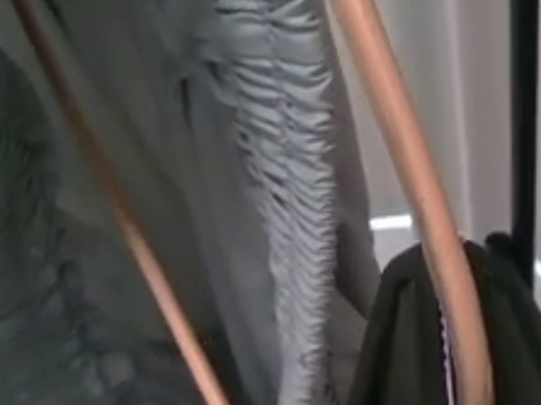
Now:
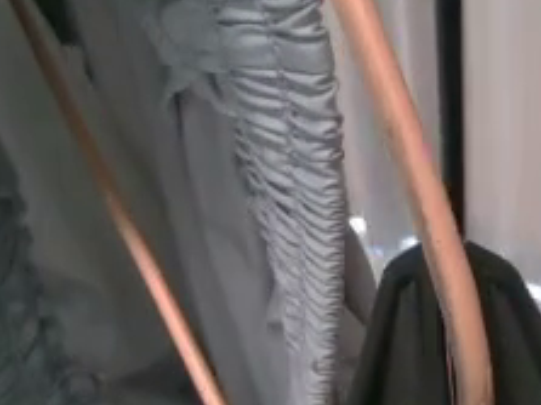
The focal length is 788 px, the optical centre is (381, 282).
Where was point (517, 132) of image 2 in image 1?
out of view
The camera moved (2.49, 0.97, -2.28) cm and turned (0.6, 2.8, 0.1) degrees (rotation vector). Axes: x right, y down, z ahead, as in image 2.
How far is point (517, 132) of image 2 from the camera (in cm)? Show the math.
Same point in image 1: out of view, so can't triangulate
Depth: about 156.0 cm
